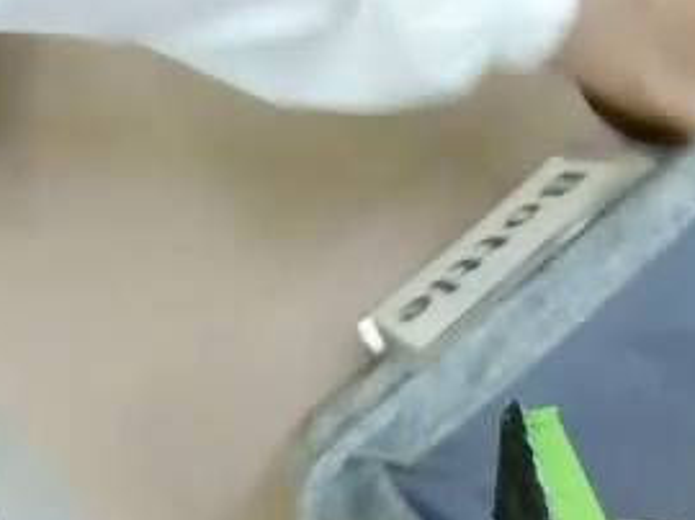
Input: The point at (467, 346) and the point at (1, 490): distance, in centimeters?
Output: Straight line: 111.4 centimeters.
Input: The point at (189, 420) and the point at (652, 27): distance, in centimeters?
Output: Straight line: 25.8 centimeters.
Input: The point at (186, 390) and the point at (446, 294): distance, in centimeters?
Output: Straight line: 12.3 centimeters.
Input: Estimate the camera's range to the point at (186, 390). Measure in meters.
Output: Looks like 0.406 meters.
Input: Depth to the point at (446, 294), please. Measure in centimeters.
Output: The depth is 37.4 centimeters.
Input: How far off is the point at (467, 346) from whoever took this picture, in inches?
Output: Estimated at 13.1 inches.
